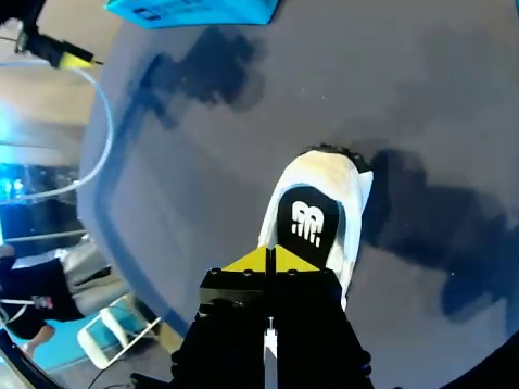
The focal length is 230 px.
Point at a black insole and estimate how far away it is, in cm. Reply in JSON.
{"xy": [307, 215], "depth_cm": 20.2}
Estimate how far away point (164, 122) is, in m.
0.388
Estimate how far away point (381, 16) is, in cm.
23.9
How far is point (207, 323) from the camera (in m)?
0.057
